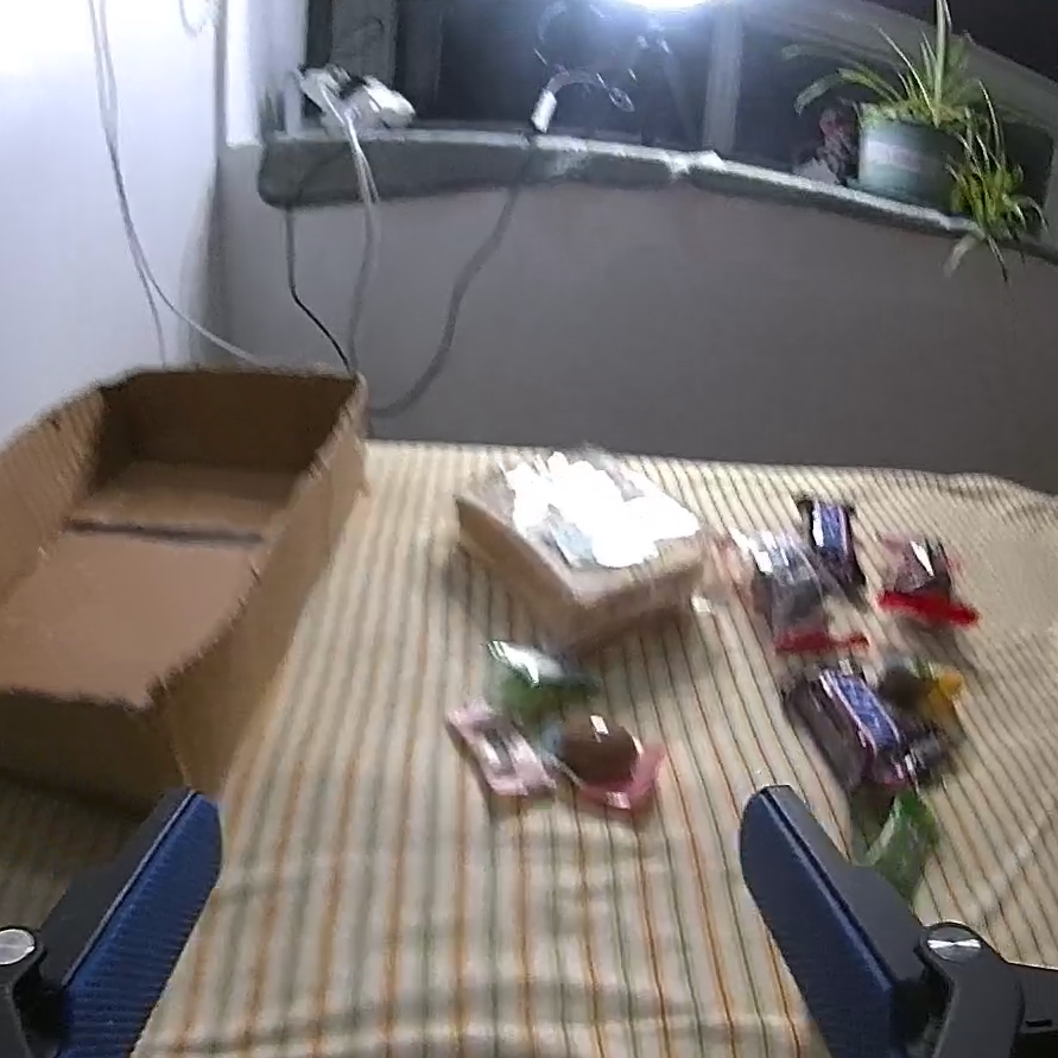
how wide the green snack packet at (531, 686) is? No need to be exact.
=> 39 mm
Distance of the potted plant at (913, 119) relative to the cardboard box at (89, 612)? No need to be exact.
=> 905 mm
